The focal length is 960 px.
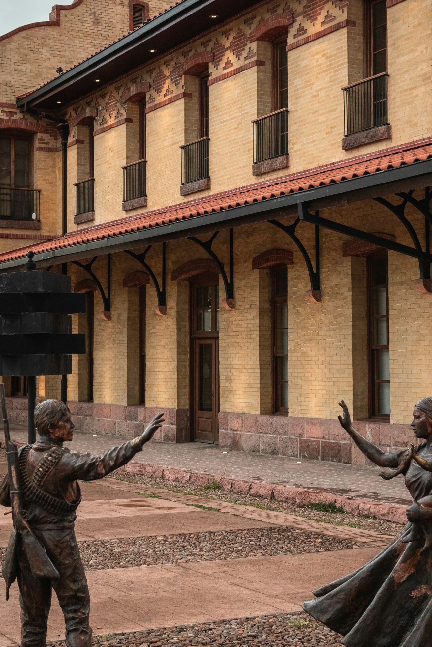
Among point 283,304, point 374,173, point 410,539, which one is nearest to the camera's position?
point 410,539

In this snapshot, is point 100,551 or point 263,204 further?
point 263,204

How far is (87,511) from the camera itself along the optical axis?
11.3 meters

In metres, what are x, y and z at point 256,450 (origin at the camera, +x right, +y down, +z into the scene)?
(0.70, 2.24, 16.78)

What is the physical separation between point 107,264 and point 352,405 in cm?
890

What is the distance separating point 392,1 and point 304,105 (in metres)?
2.49

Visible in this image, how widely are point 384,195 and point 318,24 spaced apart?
189 inches

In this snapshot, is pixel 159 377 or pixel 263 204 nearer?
pixel 263 204

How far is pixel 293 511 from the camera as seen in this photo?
11.3 meters

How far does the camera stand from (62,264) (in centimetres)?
2332

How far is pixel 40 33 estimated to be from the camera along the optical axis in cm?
2518

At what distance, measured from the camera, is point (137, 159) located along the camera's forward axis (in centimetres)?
2175

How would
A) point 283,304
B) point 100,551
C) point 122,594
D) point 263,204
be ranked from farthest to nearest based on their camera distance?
point 283,304 > point 263,204 > point 100,551 > point 122,594

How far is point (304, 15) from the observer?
15.9 m

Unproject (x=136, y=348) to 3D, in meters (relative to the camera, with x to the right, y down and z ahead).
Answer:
(-1.78, 0.56, 21.42)

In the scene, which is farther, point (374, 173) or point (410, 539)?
point (374, 173)

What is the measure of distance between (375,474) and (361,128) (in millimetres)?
5227

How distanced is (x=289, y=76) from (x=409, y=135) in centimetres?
345

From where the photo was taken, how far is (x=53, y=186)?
82.6 feet

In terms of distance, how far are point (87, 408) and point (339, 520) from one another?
1276cm

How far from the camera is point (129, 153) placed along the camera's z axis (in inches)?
852

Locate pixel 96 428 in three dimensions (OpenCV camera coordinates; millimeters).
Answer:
(-2782, 2444, 22246)

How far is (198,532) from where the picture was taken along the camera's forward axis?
32.0 feet
